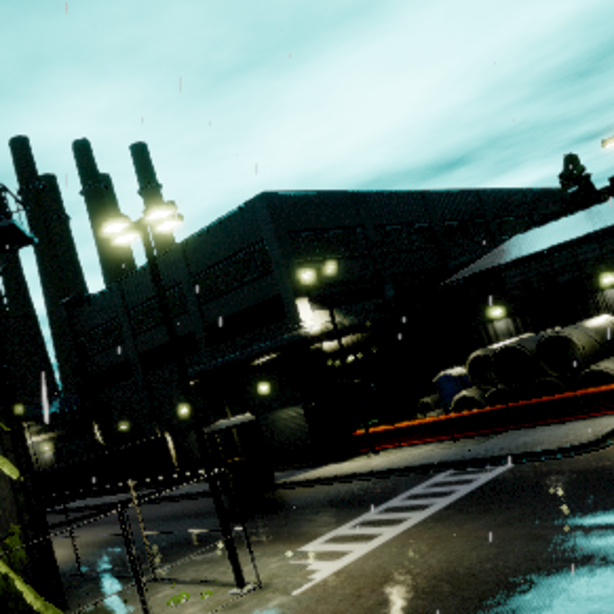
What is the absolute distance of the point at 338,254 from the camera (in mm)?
41036

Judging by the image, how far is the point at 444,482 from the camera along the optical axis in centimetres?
2475

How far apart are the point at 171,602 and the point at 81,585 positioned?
22.7ft

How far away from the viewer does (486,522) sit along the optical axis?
18343mm

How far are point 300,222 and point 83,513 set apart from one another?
24.8m

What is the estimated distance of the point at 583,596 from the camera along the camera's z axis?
40.4 ft

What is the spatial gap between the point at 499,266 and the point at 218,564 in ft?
83.1

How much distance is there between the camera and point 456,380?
1492 inches

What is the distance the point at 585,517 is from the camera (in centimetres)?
1671

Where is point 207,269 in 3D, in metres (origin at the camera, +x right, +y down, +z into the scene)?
(-6.37, -2.25, 41.32)

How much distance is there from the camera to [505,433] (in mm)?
30291

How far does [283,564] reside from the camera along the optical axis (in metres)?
18.5

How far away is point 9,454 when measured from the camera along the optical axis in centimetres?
1768

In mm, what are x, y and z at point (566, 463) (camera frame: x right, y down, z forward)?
(8052, 5060, 22946)

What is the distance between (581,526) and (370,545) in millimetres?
5374

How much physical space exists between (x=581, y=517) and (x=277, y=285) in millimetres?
23246

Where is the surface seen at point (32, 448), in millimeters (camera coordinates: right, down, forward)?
(-29281, 15145, 67720)
